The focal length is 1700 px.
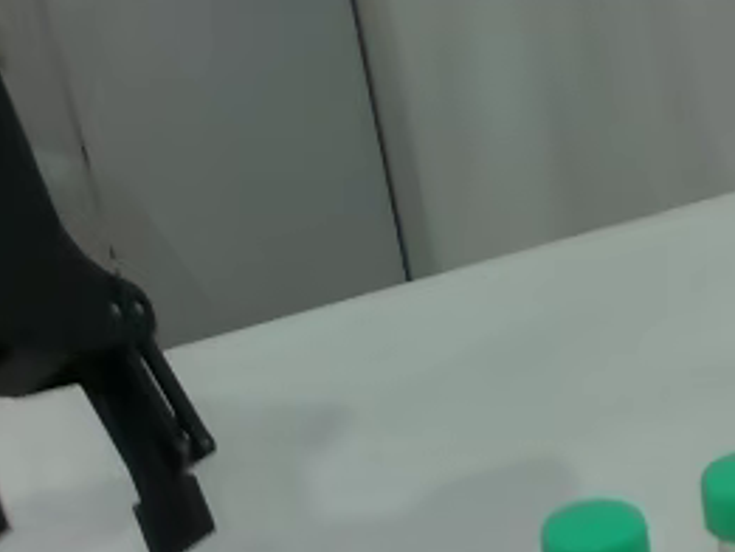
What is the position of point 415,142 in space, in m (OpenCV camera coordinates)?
(0.043, -0.120, 1.533)

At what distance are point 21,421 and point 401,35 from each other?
2.703 feet

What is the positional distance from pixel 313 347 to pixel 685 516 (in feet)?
0.766

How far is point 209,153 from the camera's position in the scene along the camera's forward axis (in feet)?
4.957

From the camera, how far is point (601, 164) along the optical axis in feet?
3.951

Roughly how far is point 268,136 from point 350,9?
13.3 cm

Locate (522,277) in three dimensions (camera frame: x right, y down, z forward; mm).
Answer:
(72, 1, 789)

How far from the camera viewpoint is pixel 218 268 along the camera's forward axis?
154.5 centimetres

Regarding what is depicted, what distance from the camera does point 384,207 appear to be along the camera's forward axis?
1587 mm

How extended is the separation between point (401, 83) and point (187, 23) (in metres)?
0.193

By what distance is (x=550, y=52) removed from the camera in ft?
4.035

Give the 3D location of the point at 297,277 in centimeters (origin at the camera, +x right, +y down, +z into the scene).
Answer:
(-6.5, 0.1, 157.8)

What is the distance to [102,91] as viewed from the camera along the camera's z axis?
1467mm

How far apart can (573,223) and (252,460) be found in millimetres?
665

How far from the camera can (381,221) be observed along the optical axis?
1.591m

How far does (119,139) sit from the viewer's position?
1482 millimetres

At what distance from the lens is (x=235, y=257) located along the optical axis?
1.548 metres

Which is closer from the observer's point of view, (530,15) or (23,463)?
(23,463)

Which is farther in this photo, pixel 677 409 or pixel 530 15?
pixel 530 15

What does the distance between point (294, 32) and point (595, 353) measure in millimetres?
861

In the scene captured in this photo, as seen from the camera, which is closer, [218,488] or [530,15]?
[218,488]
